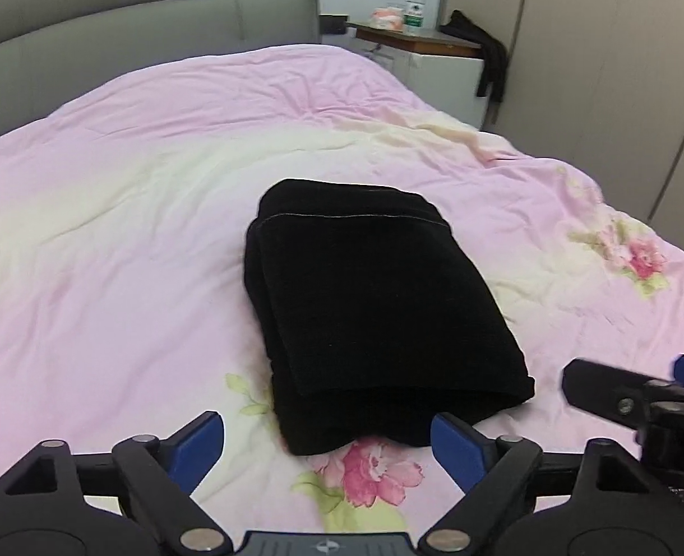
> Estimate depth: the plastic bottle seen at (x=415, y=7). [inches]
The camera is 60.5 in from the plastic bottle seen at (x=415, y=7).
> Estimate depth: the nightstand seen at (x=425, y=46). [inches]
The camera is 56.3 in from the nightstand seen at (x=425, y=46).
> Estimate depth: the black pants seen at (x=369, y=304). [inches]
The camera is 13.8 in from the black pants seen at (x=369, y=304).
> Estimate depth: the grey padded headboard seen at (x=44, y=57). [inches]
The camera is 33.4 in from the grey padded headboard seen at (x=44, y=57).
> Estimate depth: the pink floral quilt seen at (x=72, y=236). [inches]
The camera is 19.1 in from the pink floral quilt seen at (x=72, y=236).
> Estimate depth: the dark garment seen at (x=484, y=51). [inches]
The camera is 64.4 in from the dark garment seen at (x=484, y=51).
